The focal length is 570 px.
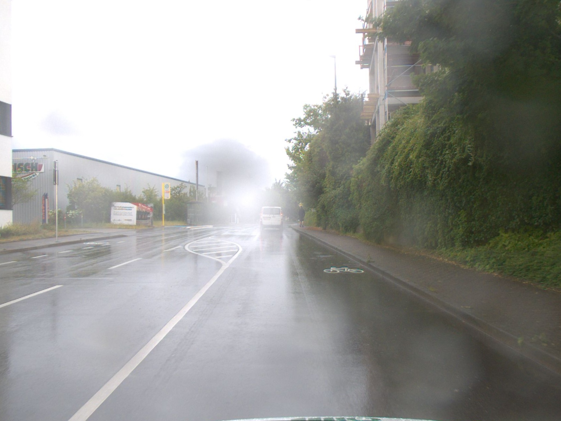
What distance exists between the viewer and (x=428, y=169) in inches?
568

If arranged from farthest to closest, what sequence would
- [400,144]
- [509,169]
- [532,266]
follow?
[400,144] > [509,169] > [532,266]

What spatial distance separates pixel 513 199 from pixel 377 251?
607cm

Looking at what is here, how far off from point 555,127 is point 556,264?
2814 millimetres

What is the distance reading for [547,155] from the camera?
37.8 ft

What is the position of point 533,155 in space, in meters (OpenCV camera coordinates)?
(5.35, -1.10, 11.77)

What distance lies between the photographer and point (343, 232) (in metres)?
30.3

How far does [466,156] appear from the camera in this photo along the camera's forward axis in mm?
13035

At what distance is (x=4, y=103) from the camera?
3038 centimetres

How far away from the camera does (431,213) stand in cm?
1650

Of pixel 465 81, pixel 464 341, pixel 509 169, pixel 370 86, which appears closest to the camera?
pixel 465 81

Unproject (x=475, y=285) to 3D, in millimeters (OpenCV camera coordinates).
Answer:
(3440, 1254, 9830)

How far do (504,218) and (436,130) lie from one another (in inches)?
107

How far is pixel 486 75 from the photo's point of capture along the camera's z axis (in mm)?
9867

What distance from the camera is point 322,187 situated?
3793 centimetres

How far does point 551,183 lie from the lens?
11439mm

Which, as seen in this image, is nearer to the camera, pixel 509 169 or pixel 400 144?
pixel 509 169

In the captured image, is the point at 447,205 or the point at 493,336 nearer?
the point at 493,336

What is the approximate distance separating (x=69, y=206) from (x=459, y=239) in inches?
1476

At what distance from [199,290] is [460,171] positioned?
7.38 m

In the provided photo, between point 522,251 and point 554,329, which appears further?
point 522,251

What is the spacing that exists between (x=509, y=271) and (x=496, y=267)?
2.22 feet

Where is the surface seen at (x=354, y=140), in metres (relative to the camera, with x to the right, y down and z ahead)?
(4.31, -3.85, 32.71)
